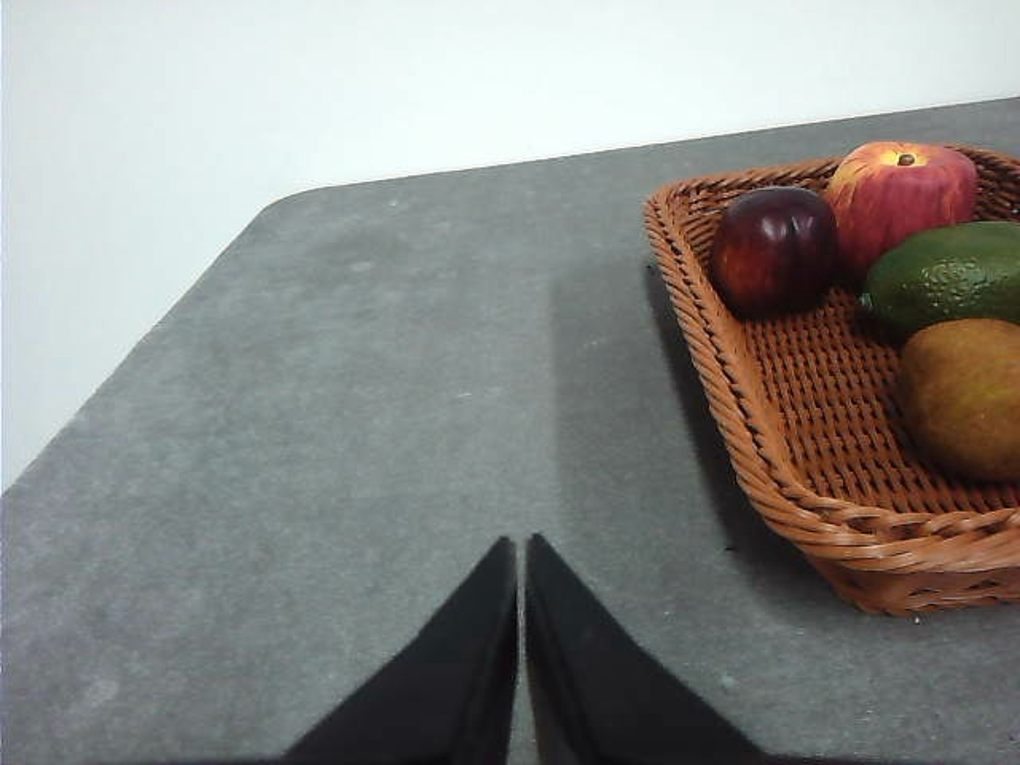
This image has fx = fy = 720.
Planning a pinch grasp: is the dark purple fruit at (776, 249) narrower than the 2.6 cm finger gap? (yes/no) no
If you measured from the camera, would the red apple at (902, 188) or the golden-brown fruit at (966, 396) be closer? golden-brown fruit
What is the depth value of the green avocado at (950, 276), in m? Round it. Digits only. 0.31
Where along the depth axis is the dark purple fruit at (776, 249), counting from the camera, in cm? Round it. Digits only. 35
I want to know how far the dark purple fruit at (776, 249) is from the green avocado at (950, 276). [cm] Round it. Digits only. 7
